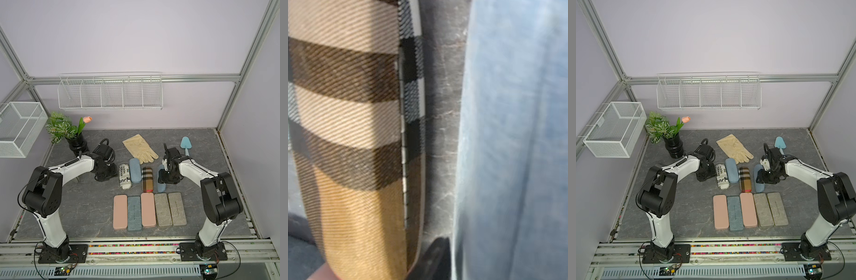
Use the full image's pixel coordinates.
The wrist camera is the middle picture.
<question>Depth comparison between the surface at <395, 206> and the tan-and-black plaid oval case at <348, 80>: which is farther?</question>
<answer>surface at <395, 206></answer>
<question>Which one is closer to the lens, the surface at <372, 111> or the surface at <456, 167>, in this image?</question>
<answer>surface at <372, 111></answer>
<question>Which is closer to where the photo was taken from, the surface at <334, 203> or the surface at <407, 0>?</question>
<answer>surface at <407, 0></answer>
